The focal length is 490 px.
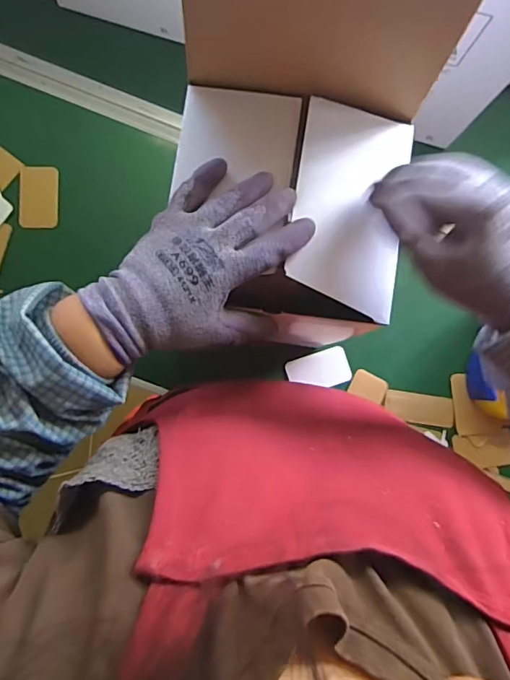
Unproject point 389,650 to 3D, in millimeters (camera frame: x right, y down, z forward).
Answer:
(59, 138, 218)

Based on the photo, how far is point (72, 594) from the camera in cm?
23.7

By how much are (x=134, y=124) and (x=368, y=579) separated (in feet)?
2.165

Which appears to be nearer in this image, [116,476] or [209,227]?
[116,476]

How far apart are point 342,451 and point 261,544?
0.101 meters

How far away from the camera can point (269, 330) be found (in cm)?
40.8

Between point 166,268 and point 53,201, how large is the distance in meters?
0.408

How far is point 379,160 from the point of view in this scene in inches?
15.80

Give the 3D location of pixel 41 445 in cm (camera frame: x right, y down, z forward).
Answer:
(-14.6, 7.3, 33.8)

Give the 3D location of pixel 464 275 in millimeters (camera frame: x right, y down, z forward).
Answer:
(137, -42, 322)

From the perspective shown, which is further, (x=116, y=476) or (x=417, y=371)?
(x=417, y=371)

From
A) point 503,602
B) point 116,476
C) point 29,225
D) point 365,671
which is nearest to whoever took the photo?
point 365,671

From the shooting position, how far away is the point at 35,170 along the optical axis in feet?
2.189

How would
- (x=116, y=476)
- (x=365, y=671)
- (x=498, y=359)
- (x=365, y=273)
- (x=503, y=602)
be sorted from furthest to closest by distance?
(x=365, y=273), (x=498, y=359), (x=116, y=476), (x=503, y=602), (x=365, y=671)

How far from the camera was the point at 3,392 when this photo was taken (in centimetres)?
32.3

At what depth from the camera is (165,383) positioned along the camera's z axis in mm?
652

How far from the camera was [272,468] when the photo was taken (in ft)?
1.023

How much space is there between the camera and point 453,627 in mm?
232

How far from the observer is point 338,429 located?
364 mm

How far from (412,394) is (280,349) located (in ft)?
0.629

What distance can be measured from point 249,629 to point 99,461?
0.479 feet

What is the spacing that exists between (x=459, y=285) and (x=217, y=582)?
238 mm

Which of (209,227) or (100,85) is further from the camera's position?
(100,85)
